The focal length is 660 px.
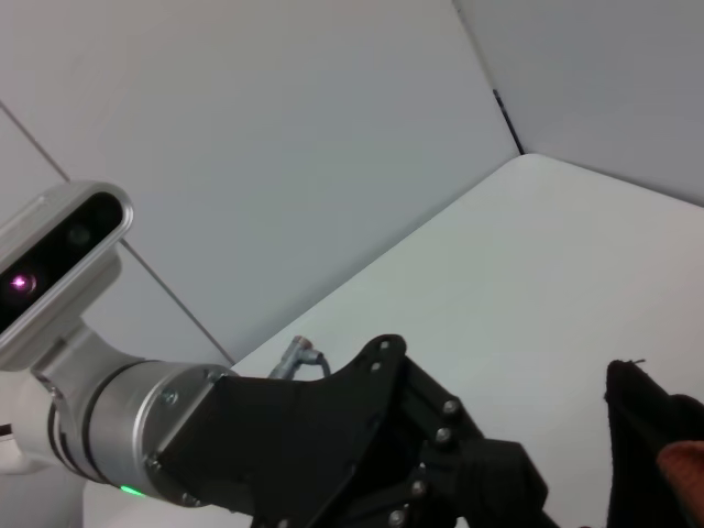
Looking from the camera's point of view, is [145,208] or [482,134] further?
[482,134]

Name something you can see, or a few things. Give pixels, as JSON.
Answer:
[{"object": "bag", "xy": [642, 424]}]

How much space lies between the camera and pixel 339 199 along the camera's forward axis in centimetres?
69.6

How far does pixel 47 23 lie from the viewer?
533mm

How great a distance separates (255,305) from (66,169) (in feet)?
0.74

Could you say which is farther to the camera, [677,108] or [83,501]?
[83,501]

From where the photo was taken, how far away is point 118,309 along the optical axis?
650 millimetres

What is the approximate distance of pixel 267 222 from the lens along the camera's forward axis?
0.67 m

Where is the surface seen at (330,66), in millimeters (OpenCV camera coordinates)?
(-28, -190, 639)

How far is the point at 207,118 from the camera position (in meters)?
0.61

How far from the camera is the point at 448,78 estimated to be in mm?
694

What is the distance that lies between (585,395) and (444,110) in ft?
1.19

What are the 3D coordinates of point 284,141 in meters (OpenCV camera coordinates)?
(-0.073, -0.121, 0.648)

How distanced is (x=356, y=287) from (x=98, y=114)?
0.29 m

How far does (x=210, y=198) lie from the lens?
2.103ft

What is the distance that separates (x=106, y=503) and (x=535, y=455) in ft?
1.36

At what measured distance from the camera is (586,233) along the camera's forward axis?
58.4 cm

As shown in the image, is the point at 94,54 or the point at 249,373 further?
the point at 249,373
